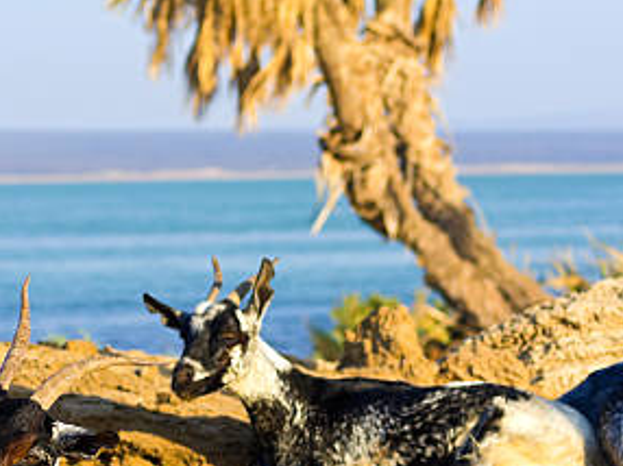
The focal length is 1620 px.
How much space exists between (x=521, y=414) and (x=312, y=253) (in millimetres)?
50901

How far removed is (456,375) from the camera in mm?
11063

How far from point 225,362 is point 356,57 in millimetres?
11762

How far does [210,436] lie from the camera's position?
9600mm

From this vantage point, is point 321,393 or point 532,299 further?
point 532,299

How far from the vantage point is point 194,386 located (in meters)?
8.61

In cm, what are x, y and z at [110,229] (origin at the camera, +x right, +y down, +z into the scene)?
(-973, -16, 7798)

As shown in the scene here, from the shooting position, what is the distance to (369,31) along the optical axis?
2055 cm

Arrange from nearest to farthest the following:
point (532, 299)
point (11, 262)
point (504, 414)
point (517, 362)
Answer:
point (504, 414) → point (517, 362) → point (532, 299) → point (11, 262)

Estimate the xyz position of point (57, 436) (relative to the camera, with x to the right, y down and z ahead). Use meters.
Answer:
(-0.89, 0.72, 5.68)

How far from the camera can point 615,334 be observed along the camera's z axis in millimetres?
11280

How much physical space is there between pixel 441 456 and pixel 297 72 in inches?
449

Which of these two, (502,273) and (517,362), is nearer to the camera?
(517,362)

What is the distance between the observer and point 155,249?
6241 centimetres

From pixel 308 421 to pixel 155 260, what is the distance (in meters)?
47.1

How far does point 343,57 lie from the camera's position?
20.0 meters

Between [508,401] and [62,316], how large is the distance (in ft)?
87.3

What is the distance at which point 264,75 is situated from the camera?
20094 millimetres

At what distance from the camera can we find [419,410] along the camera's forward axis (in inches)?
360

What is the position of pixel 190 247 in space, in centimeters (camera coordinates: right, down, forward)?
(-478, 56, 6389)

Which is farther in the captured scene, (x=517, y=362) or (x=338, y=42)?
(x=338, y=42)

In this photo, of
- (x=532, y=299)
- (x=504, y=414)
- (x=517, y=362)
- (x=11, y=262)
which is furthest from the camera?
(x=11, y=262)

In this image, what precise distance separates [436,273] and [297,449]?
35.7ft
